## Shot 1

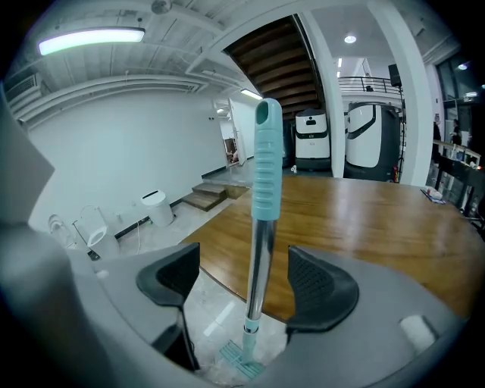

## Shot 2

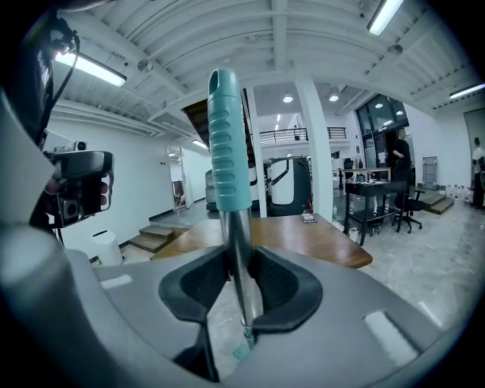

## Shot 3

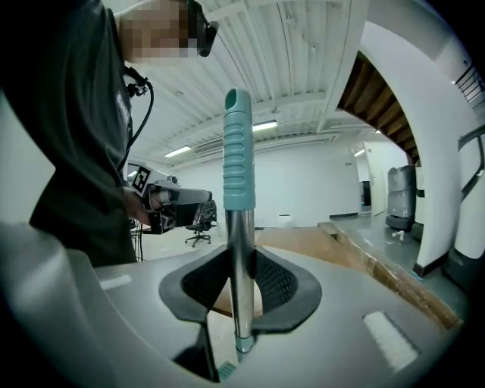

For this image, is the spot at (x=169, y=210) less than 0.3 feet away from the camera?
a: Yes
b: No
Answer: b
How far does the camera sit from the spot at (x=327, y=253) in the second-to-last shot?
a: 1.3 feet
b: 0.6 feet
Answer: a
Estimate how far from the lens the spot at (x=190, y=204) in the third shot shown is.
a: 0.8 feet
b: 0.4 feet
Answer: a
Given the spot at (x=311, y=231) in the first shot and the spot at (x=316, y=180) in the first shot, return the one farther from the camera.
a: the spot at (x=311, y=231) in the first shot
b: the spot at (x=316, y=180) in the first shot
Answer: b
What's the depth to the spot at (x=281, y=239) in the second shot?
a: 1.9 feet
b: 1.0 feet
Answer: a
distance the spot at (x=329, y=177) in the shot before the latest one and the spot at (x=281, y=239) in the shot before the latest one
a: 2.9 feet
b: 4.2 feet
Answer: b
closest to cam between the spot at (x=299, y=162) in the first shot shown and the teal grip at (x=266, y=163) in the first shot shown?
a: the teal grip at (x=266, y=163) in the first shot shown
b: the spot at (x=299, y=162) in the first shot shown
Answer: a
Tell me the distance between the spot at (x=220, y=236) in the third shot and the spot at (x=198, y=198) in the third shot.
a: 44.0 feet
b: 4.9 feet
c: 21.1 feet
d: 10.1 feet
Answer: d
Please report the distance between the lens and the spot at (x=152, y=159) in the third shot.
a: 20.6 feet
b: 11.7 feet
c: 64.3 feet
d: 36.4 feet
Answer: b
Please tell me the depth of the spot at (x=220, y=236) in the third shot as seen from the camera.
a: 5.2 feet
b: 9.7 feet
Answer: b
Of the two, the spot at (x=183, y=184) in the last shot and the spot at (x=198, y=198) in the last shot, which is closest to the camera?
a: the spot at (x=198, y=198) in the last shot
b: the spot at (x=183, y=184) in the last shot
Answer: a
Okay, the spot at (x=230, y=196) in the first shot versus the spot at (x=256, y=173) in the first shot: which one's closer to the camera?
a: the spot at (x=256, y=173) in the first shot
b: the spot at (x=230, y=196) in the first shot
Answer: a
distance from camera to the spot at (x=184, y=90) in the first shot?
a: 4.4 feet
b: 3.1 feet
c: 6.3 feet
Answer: c
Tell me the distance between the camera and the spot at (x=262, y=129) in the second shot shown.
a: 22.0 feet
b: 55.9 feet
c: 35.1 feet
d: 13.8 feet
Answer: a
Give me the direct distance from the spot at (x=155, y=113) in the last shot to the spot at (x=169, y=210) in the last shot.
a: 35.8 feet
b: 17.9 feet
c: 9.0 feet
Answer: c
